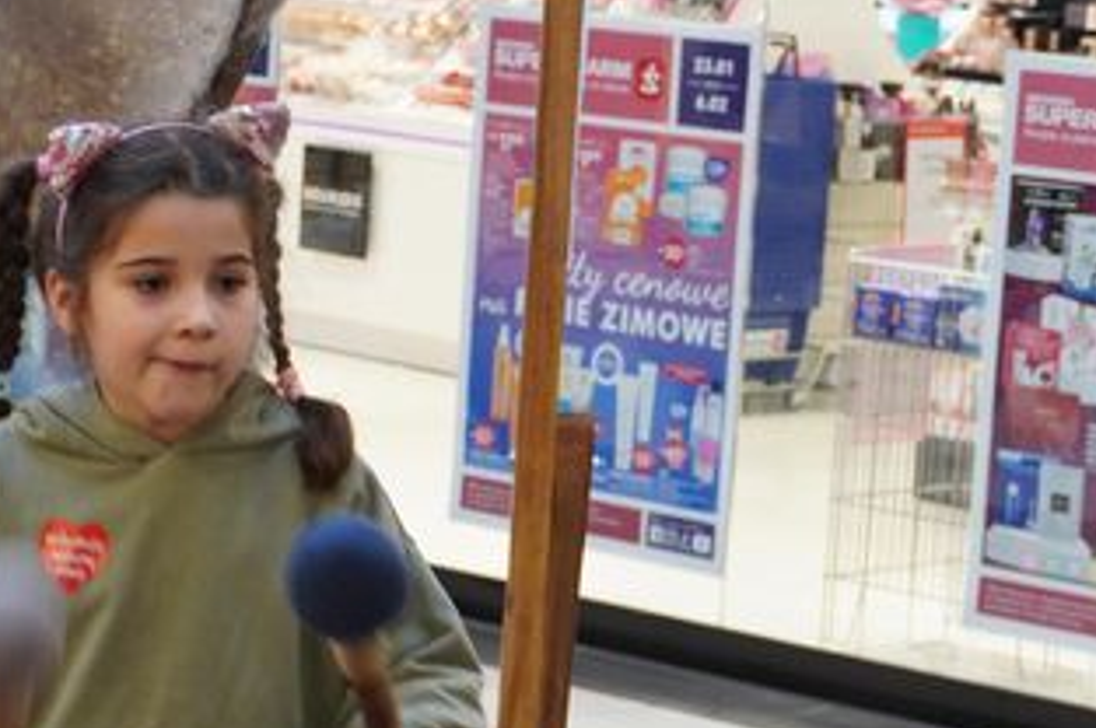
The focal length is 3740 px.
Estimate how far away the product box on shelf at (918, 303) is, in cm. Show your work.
Endpoints: (850, 303), (986, 303)
True span ≈ 25.4 cm
Span in the image = 986 - 850 = 136 px
Distance from the camera = focal length × true span / span in the image = 3740 × 25.4 / 136 = 698.5 cm
